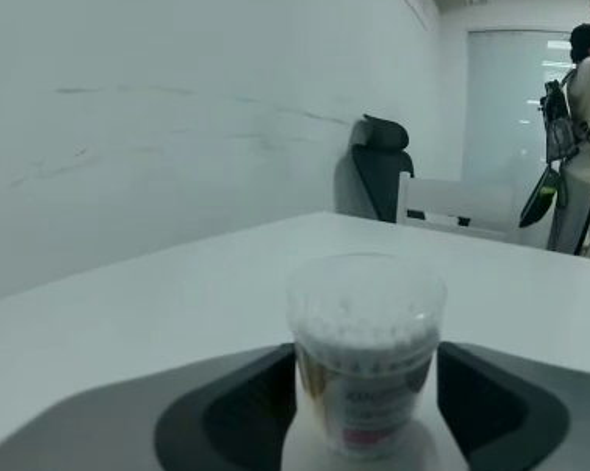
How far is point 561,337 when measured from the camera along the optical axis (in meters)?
0.099

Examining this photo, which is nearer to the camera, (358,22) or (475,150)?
(358,22)

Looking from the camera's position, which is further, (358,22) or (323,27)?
(358,22)

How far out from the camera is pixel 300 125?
2.695 feet

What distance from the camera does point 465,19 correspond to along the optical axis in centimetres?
134.8

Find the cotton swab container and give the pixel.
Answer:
[366,331]

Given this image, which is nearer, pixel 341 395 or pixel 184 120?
pixel 341 395

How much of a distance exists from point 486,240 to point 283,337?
362mm

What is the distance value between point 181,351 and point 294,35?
3.112ft

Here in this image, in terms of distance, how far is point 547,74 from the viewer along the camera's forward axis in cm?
98.8

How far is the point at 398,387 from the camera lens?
64mm

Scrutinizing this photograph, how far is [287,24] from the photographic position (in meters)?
0.668

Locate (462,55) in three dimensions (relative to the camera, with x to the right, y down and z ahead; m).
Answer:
(1.456, -1.767, 1.493)

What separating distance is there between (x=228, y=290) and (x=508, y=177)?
2.398 m

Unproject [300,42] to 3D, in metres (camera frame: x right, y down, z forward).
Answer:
(-0.024, -0.691, 0.721)

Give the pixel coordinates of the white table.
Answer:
(108,315)

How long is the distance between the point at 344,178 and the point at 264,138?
450 mm

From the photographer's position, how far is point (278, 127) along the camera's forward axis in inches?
30.04

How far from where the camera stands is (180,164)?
23.35 inches
